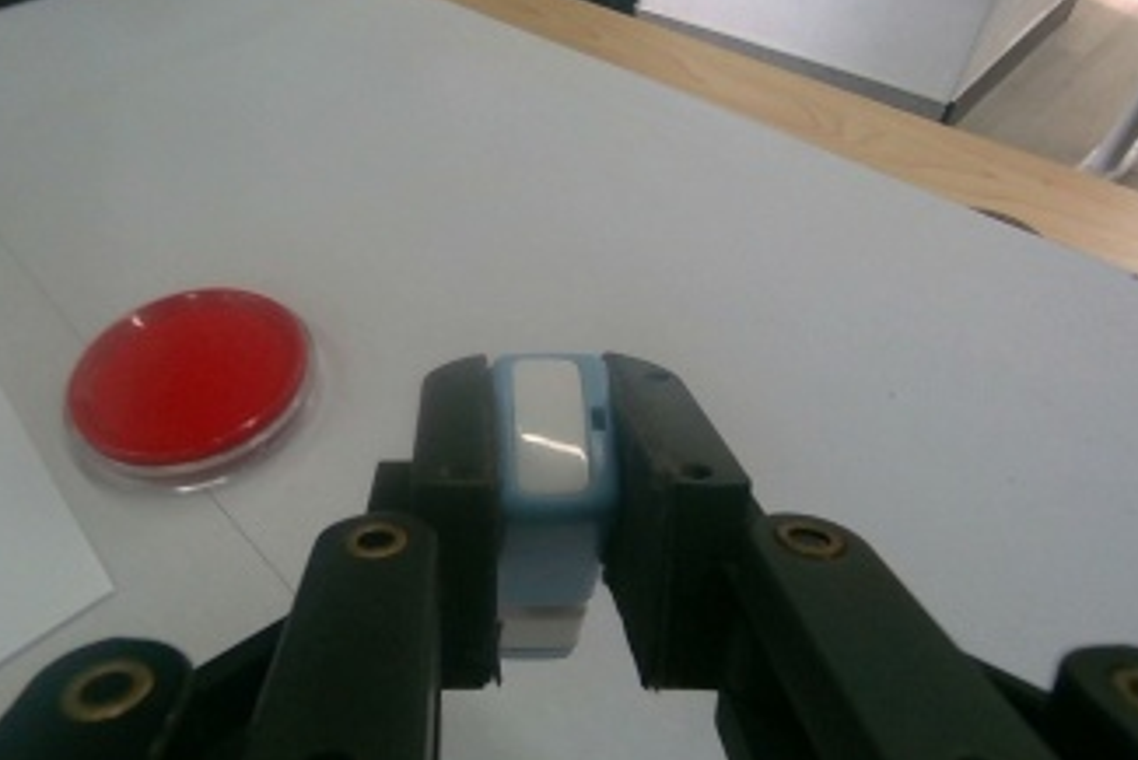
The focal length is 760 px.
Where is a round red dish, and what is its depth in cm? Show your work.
Position in the image: (190, 380)
Edge pixels: (68, 383), (306, 383)
Apparent size = 306 − 68 = 238 px
Physical size ≈ 7.7 cm
Depth = focal length × physical size / apparent size = 760 × 7.7 / 238 = 24.6 cm
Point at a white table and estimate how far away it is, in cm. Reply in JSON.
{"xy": [719, 204], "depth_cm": 32.0}
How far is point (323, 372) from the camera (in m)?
0.262
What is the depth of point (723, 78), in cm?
43.6
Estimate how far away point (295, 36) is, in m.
0.448
